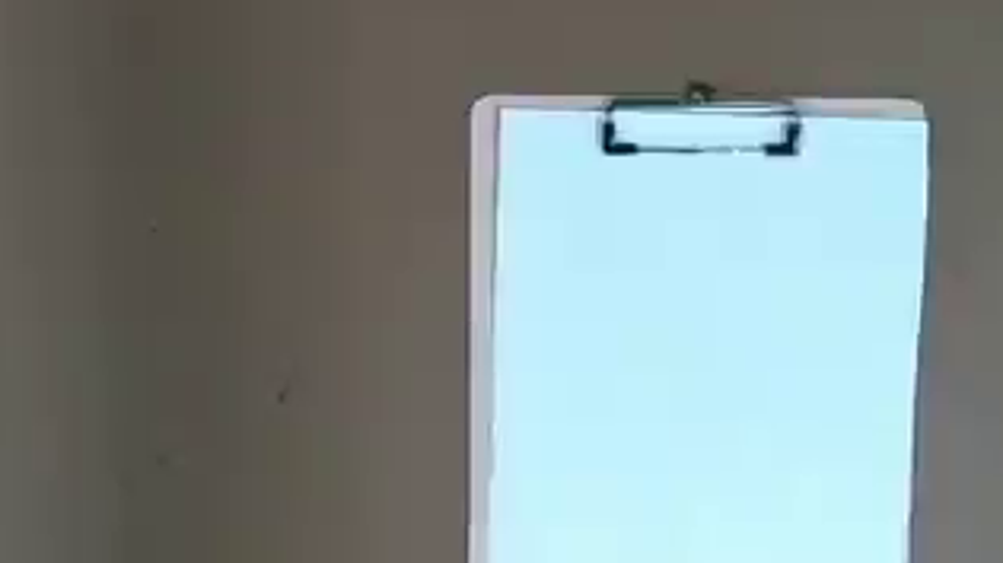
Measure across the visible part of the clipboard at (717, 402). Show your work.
Actual size ≈ 22.2 cm
Endpoints: (469, 402), (915, 402)
Size in the image = 915 − 469 = 446 px
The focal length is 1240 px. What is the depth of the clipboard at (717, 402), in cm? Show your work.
Distance from the camera = focal length × actual size ÷ size in the image = 1240 × 22.2 ÷ 446 = 61.7 cm
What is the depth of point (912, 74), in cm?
59.9
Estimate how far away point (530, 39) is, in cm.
59.4
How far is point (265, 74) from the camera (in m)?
0.59
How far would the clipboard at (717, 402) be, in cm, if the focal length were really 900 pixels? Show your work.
Distance from the camera = focal length × actual size ÷ size in the image = 900 × 22.2 ÷ 446 = 44.8 cm
